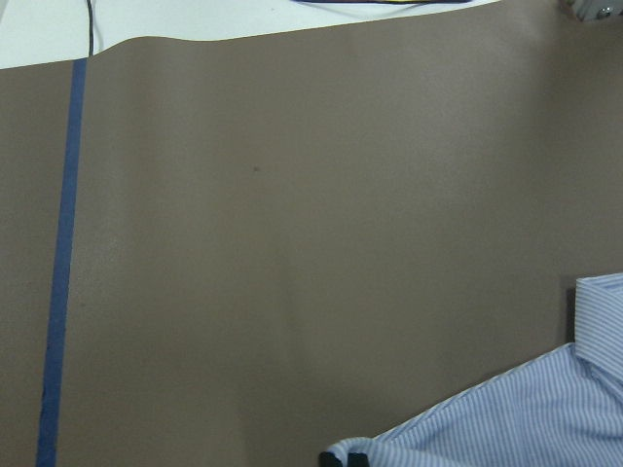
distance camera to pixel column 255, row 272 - 10.4 inches
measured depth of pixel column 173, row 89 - 12.6 inches
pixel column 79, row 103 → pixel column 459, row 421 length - 12.4 inches
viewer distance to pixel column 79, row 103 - 12.5 inches
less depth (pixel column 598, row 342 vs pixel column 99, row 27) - pixel column 598, row 342
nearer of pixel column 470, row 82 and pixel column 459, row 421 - pixel column 459, row 421
